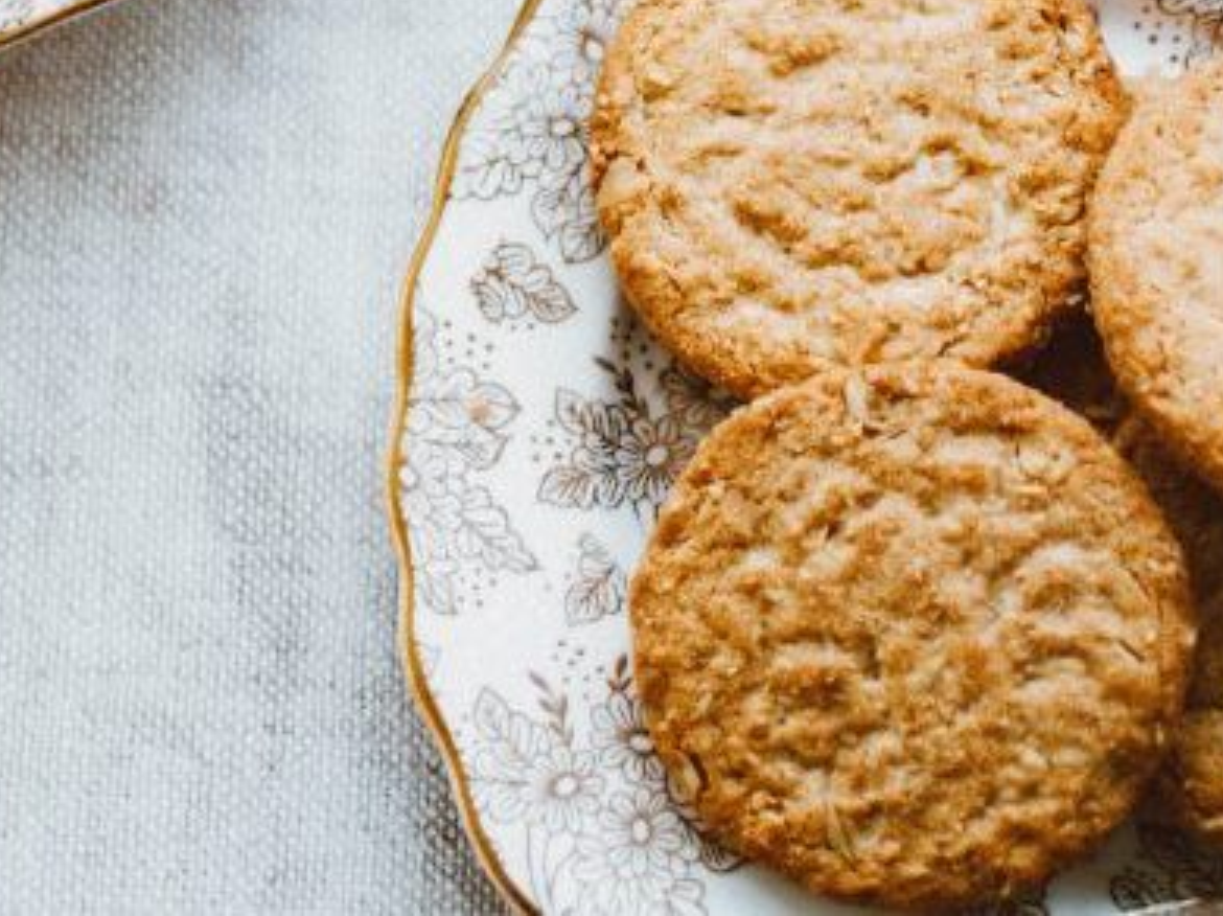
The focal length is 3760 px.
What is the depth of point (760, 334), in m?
0.47
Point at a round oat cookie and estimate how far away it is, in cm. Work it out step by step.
Pixel: (907, 635)
Endpoints: (638, 572), (1183, 691)
Apparent size = sqrt((1183 - 638)**2 + (691 - 572)**2) = 558 px
True size ~ 6.8 cm
Distance = focal length * true size / apparent size = 3760 * 6.8 / 558 = 45.8 cm
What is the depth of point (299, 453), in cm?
50.2
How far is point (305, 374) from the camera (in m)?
0.50
